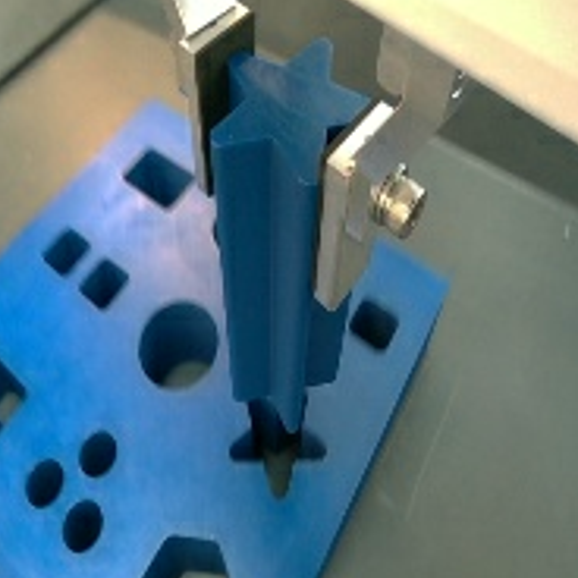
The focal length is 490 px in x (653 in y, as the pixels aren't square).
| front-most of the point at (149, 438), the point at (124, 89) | the point at (149, 438) |
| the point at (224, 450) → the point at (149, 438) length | 4 cm |
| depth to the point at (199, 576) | 25 cm |
